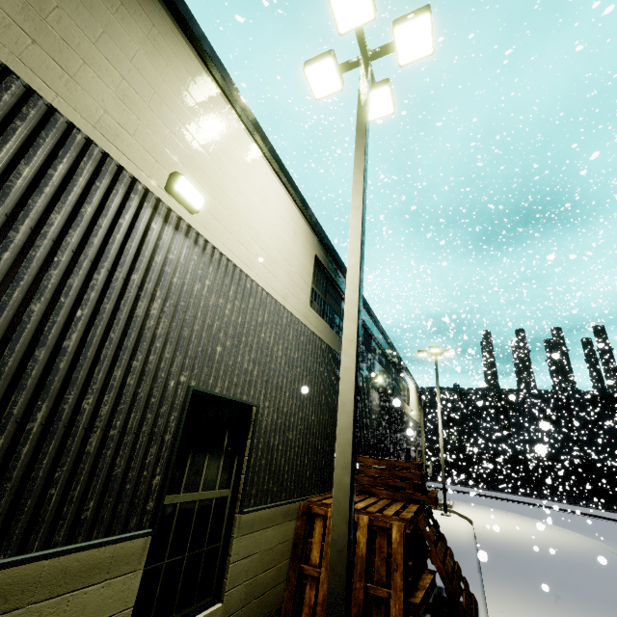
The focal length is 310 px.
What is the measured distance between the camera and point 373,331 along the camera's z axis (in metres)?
12.9

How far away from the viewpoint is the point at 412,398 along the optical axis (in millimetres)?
21672

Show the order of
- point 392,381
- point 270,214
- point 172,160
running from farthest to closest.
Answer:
point 392,381 > point 270,214 > point 172,160

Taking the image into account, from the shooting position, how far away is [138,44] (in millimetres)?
3580

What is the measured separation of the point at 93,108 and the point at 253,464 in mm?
4951

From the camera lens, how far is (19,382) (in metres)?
2.36

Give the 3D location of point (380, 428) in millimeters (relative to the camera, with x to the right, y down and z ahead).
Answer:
(2928, 4894, 12578)

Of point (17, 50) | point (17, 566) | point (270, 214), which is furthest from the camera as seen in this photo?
point (270, 214)

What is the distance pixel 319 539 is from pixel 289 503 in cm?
88

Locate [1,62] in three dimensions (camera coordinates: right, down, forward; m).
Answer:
(-2.41, -1.93, 2.42)

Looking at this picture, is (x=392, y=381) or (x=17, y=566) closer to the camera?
(x=17, y=566)

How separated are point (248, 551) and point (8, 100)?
5.88 metres

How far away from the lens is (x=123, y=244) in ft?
10.6

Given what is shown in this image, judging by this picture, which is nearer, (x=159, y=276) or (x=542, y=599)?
(x=159, y=276)

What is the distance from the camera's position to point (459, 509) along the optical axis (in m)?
20.0

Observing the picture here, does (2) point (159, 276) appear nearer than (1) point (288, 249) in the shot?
Yes

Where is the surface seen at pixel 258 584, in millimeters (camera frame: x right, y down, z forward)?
(-764, 4253, 4750)

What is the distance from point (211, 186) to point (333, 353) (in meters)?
5.37

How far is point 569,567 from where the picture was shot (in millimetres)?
9773

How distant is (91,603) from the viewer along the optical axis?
8.77 feet

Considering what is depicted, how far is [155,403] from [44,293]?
1528 millimetres

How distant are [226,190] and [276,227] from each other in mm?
1505

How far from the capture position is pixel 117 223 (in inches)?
125
